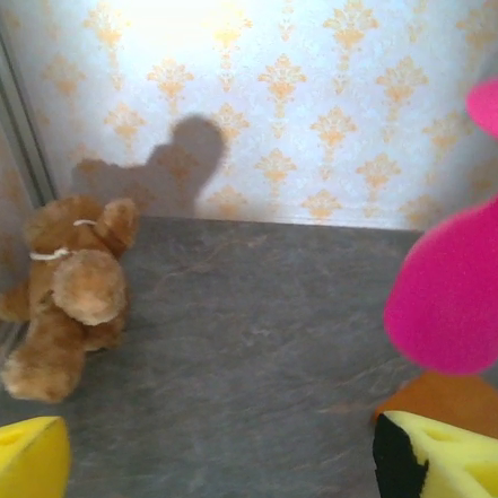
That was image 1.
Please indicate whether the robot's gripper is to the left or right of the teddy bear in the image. right
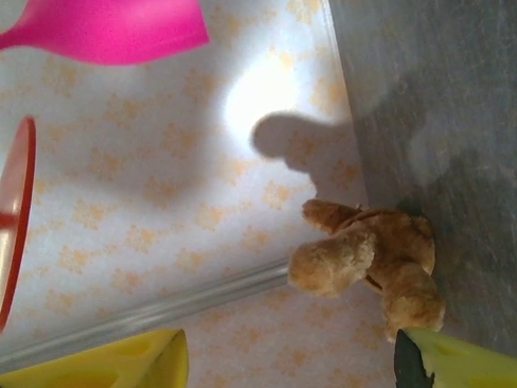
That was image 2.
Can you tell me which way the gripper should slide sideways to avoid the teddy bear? left
